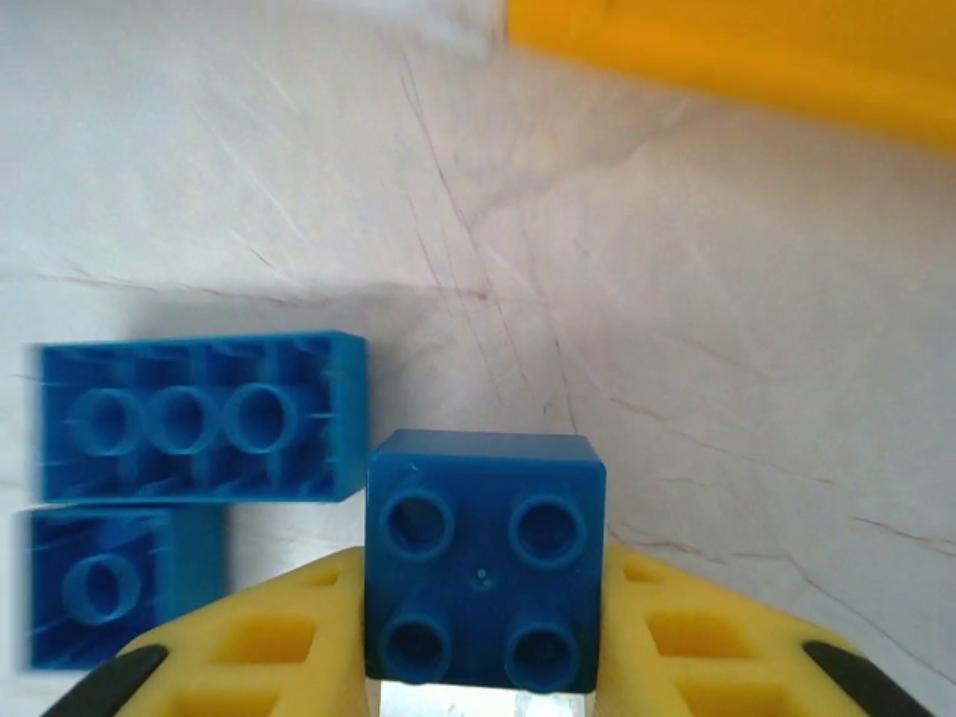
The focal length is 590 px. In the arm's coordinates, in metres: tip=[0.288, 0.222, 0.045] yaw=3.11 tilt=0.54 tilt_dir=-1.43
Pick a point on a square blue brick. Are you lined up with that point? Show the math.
Square blue brick: at (487, 560)
Spot straight below the gripper: (480, 581)
Offset right in the picture ≈ 0.003 m
Offset up in the picture ≈ 0.008 m
Picture right, in the arm's axes = (cos(yaw), sin(yaw)) = (cos(3.11), sin(3.11)) = (-1.000, 0.032)
Picture up, in the arm's axes = (-sin(yaw), cos(yaw)) = (-0.032, -1.000)
Move = offset right × picture right + offset up × picture up = 0.003 × (-1.000, 0.032) + 0.008 × (-0.032, -1.000) = (-0.003, -0.008) m
Target = tip + move = (0.288, 0.222) + (-0.003, -0.008) = (0.285, 0.214) m
Distance to move = √((-0.003)² + (-0.008)²) = 0.009 m
Lined up (within 0.02 m)? 0.009 < 0.02, so yes
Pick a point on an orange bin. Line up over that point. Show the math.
Orange bin: at (747, 60)
Spot straight below the gripper: (480, 581)
Offset right in the picture ≈ 0.043 m
Offset up in the picture ≈ 0.081 m
Picture right, in the arm's axes = (cos(yaw), sin(yaw)) = (cos(3.11), sin(3.11)) = (-1.000, 0.032)
Picture up, in the arm's axes = (-sin(yaw), cos(yaw)) = (-0.032, -1.000)
Move = offset right × picture right + offset up × picture up = 0.043 × (-1.000, 0.032) + 0.081 × (-0.032, -1.000) = (-0.046, -0.080) m
Target = tip + move = (0.288, 0.222) + (-0.046, -0.080) = (0.242, 0.142) m
Distance to move = √((-0.046)² + (-0.080)²) = 0.092 m
Lined up already (within 0.02 m)? 0.092 ≥ 0.02, so no
